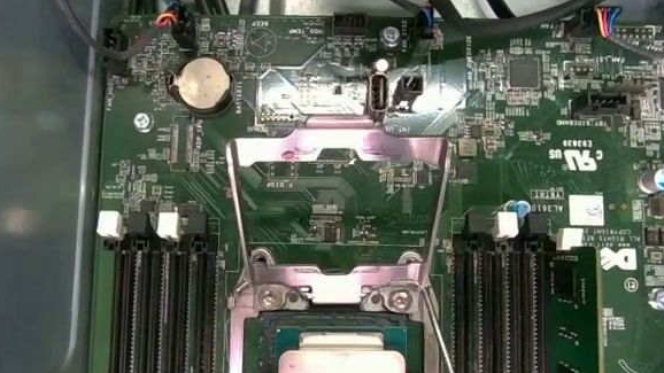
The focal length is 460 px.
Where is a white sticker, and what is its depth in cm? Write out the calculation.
Location: (586, 209)
Endpoints: (569, 210), (603, 210)
Size in pixels = 603 - 569 = 34 px
Real size ~ 1.3 cm
Distance = focal length * real size / size in pixels = 460 * 1.3 / 34 = 17.6 cm
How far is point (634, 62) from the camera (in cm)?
17.5
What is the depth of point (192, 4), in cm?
19.5
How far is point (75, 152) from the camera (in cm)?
16.2
